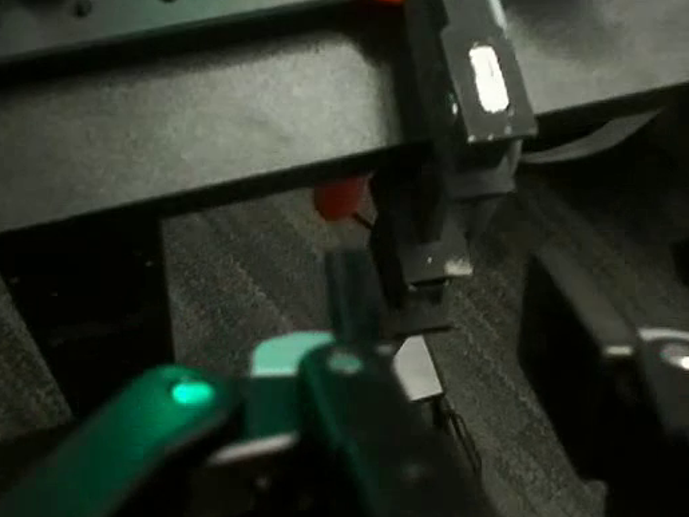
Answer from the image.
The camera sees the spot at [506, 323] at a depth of 121 cm.
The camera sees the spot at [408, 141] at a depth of 34 cm.
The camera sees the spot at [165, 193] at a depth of 33 cm.
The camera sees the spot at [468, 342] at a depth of 119 cm.
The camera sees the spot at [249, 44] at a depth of 35 cm.
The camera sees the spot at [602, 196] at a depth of 130 cm.
